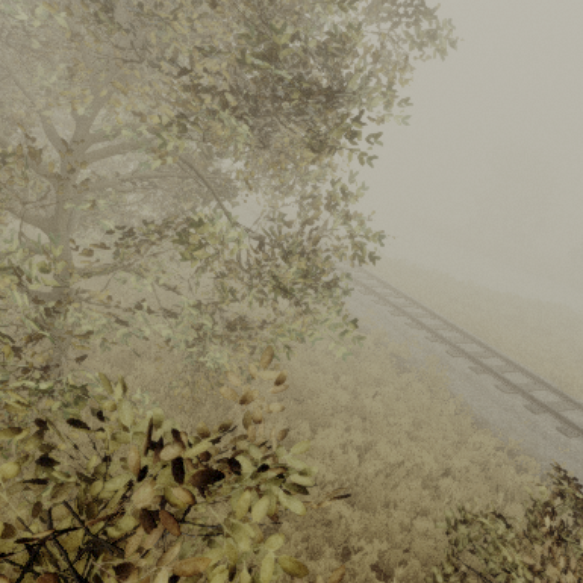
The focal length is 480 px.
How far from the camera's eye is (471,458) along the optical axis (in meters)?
10.0

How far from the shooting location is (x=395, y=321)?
53.0ft

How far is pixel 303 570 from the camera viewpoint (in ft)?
9.04

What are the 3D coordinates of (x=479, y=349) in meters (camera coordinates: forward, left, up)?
(15.60, -6.33, -1.93)

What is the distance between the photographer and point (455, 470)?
31.3 ft

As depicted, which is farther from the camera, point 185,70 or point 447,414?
point 447,414

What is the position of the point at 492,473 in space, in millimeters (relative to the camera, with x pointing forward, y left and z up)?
(9123, -3942, -3529)

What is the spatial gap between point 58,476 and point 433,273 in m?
25.4

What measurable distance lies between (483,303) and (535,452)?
45.2ft

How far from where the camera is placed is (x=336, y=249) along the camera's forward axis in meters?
6.47

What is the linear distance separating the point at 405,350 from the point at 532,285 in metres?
29.2

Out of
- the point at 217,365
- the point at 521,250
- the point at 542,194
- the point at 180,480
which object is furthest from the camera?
the point at 521,250

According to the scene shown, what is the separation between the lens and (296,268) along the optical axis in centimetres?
580

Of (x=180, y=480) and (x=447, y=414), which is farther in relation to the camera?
(x=447, y=414)

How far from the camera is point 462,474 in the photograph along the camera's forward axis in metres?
9.09

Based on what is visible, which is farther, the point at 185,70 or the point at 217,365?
the point at 217,365

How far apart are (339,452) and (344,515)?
45.8 inches

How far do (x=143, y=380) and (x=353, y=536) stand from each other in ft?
15.5

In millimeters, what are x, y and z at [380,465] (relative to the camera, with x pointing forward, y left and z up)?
(8765, -1661, -3140)

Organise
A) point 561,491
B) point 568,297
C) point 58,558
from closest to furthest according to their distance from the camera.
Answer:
point 58,558
point 561,491
point 568,297
